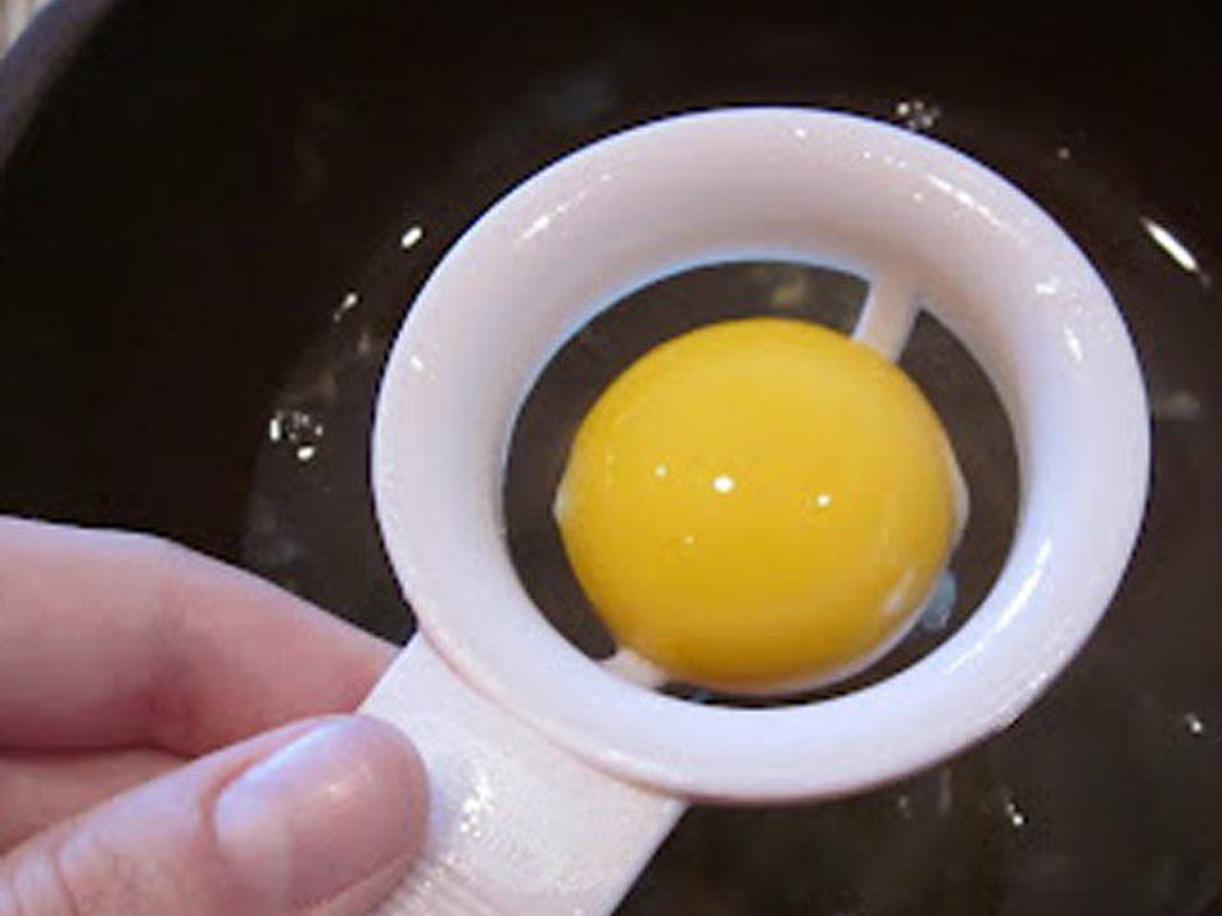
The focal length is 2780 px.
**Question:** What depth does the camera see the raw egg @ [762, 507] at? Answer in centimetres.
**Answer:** Around 23.8 cm

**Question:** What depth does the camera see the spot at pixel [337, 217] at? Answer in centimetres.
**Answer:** Around 30.2 cm

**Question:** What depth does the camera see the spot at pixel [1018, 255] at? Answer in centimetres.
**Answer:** Around 24.5 cm

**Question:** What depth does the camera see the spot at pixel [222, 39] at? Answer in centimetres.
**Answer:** Around 28.2 cm

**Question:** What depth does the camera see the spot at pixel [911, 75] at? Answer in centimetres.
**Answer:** Around 31.4 cm

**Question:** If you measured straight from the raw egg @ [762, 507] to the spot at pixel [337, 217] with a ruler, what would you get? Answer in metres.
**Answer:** Around 0.085 m

